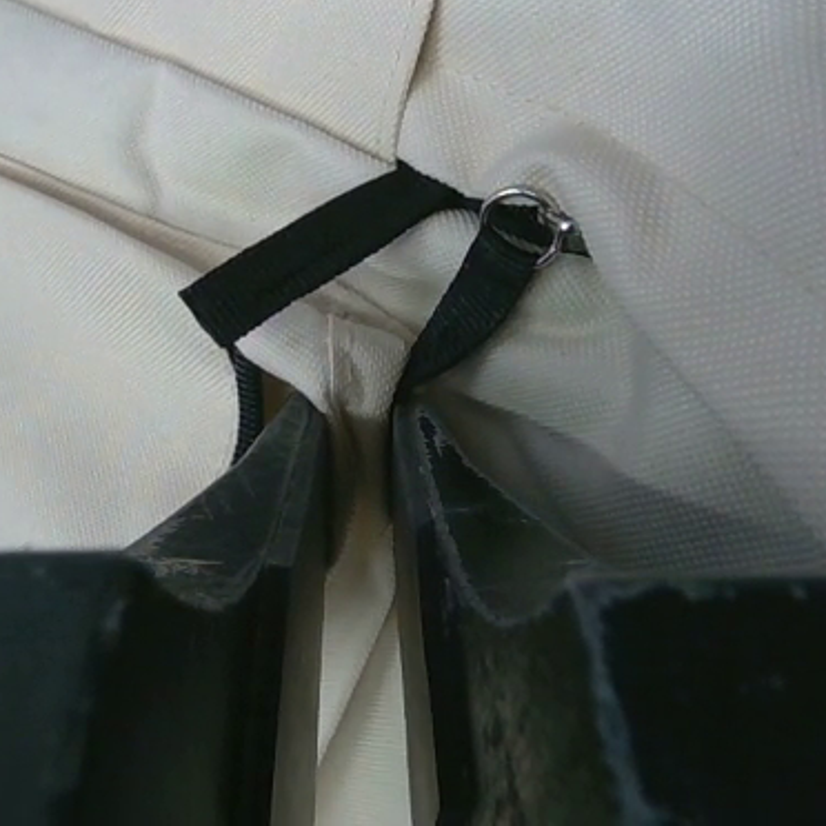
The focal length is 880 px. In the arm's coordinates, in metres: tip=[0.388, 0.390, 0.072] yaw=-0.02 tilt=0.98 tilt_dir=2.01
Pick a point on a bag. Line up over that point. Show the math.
Bag: pixel (83, 43)
Going straight down, the gripper lands at: (362, 412)
Gap right in the image ≈ -0.077 m
Gap up in the image ≈ 0.074 m
Image right, in the arm's axes = (cos(yaw), sin(yaw)) = (cos(-0.02), sin(-0.02)) = (1.000, -0.020)
Image up, in the arm's axes = (-sin(yaw), cos(yaw)) = (0.020, 1.000)
Move = gap right * image right + gap up * image up = -0.077 * (1.000, -0.020) + 0.074 * (0.020, 1.000) = (-0.076, 0.076) m
New position = tip + move = (0.388, 0.390) + (-0.076, 0.076) = (0.312, 0.466) m
Length of the move = sqrt((-0.076)^2 + 0.076^2) = 0.107 m
Lined up to begin with (within 0.02 m)? 0.107 >= 0.02, so no
